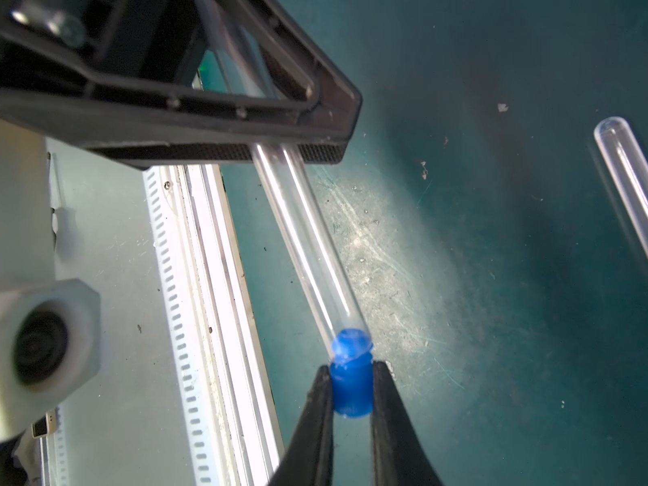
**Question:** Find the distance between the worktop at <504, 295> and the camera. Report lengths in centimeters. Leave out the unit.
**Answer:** 16.6

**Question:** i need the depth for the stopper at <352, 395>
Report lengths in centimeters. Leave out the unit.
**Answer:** 8.6

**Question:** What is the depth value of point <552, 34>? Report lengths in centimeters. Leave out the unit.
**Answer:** 14.9

